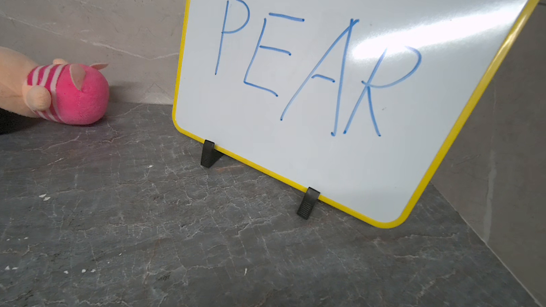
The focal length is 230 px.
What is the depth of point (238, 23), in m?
0.243
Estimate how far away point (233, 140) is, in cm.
27.3
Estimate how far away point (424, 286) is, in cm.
20.1
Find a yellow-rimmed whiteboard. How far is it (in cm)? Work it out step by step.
Pixel: (332, 82)
Edge pixels: (174, 106), (474, 106)
Apparent size = 474 - 174 = 300 px
Actual size: about 30.3 cm
Distance = focal length * actual size / apparent size = 230 * 30.3 / 300 = 23.2 cm
